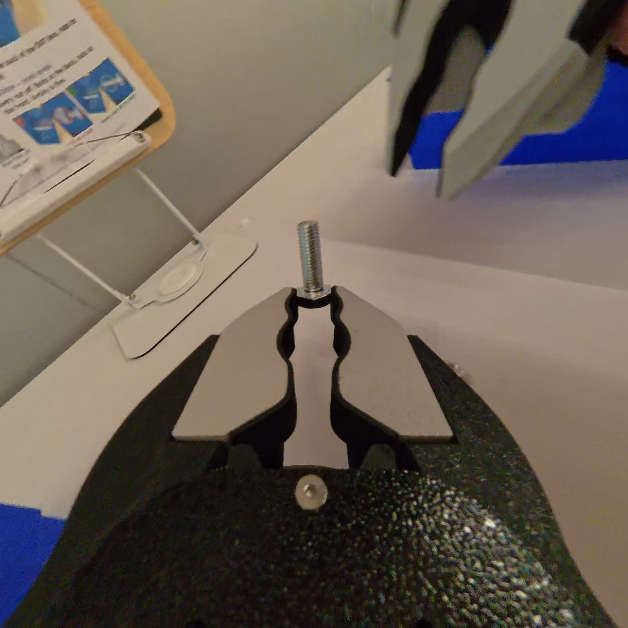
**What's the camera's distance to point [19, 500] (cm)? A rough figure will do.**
24

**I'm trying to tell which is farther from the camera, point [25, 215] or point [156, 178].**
point [156, 178]

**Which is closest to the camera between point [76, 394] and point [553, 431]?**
point [553, 431]

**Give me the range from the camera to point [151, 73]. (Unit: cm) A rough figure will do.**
33

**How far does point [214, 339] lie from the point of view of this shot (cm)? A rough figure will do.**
9

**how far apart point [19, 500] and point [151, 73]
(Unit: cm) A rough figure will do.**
49

